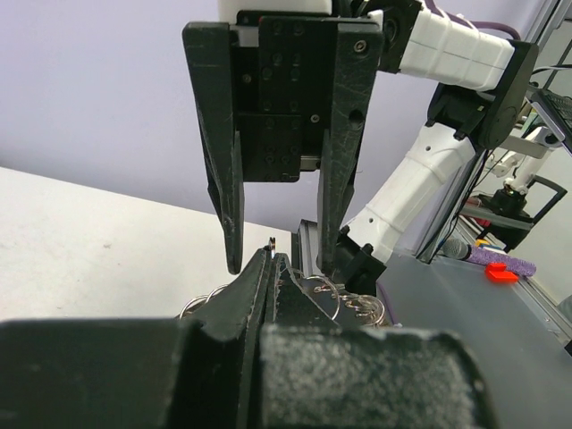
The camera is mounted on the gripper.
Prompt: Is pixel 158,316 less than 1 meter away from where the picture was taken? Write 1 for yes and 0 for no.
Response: 1

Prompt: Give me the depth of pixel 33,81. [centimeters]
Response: 68.1 centimeters

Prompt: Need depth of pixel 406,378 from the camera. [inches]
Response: 1.2 inches

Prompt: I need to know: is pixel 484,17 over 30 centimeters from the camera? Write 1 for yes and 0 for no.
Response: 1

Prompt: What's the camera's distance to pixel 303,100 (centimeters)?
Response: 19.1 centimeters

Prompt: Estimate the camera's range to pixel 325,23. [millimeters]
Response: 169 millimeters

